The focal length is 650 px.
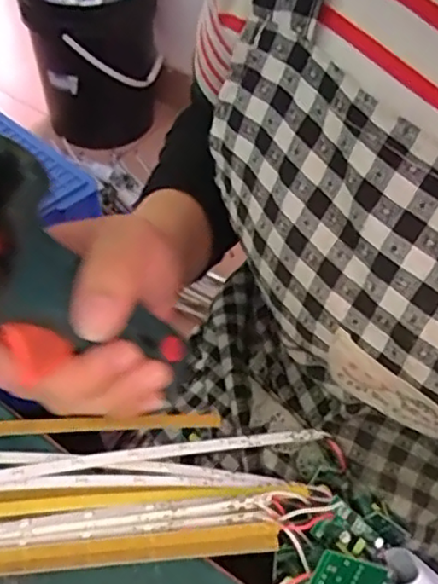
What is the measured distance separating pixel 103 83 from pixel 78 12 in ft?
0.66

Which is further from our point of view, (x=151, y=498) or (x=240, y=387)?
(x=240, y=387)

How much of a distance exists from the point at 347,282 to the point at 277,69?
0.292 feet

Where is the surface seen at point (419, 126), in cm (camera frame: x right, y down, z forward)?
(6.9, -5.7, 22.4)

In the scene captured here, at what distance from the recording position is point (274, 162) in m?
0.27

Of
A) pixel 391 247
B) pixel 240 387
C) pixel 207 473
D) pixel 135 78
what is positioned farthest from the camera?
pixel 135 78

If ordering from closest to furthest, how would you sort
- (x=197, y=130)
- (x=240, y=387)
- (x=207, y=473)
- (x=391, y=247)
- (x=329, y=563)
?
(x=391, y=247) → (x=329, y=563) → (x=207, y=473) → (x=240, y=387) → (x=197, y=130)

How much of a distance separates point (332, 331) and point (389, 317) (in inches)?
1.07

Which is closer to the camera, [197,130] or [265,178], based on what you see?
[265,178]

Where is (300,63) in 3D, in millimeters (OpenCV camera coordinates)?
(32, -88, 252)

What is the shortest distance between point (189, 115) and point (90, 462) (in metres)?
0.28

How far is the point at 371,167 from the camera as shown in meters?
0.24

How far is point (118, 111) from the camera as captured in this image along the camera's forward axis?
1.77 m

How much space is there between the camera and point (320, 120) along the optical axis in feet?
0.83

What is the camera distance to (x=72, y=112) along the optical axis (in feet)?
5.43

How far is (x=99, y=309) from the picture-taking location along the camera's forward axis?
0.811 ft

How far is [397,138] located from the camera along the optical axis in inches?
8.99

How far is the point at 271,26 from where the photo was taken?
10.12 inches

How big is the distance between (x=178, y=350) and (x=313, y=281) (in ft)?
0.25

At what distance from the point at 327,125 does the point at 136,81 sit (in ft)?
5.00

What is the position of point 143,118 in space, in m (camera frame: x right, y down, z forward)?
(-0.215, -0.492, 1.853)

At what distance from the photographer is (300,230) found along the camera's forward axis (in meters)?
0.26

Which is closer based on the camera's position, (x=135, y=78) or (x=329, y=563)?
(x=329, y=563)
